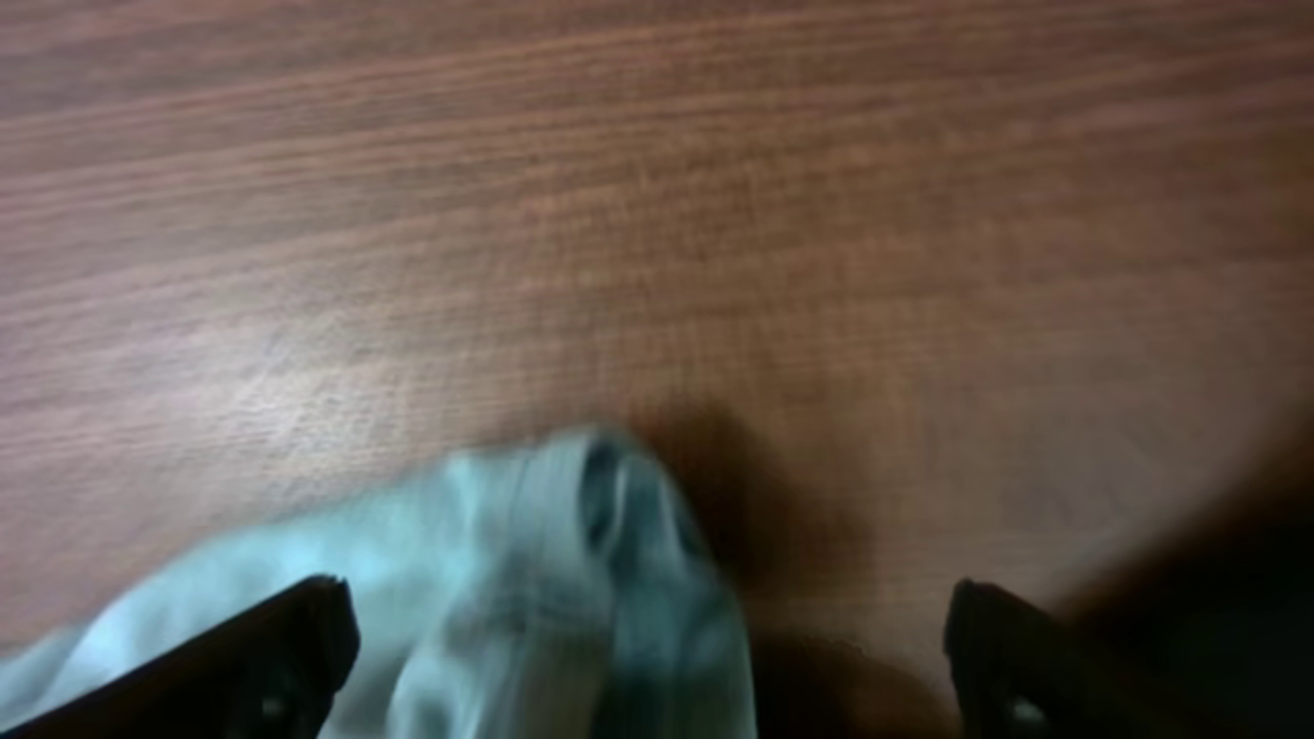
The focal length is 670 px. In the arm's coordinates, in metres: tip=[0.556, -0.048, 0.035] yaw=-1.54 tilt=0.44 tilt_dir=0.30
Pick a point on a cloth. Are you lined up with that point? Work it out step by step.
Cloth: pixel (612, 596)
Going straight down, the gripper lands at: (671, 551)
Gap right in the image ≈ -0.011 m
Gap up in the image ≈ -0.010 m
Image right, in the arm's axes = (cos(yaw), sin(yaw)) = (cos(-1.54), sin(-1.54)) = (0.031, -1.000)
Image up, in the arm's axes = (-sin(yaw), cos(yaw)) = (1.000, 0.031)
Move = gap right * image right + gap up * image up = -0.011 * (0.031, -1.000) + (-0.010) * (1.000, 0.031) = (-0.010, 0.011) m
New position = tip + move = (0.556, -0.048) + (-0.010, 0.011) = (0.546, -0.037) m
Distance to move = sqrt((-0.010)^2 + 0.011^2) = 0.015 m
Lined up (within 0.02 m)? 0.015 < 0.02, so yes
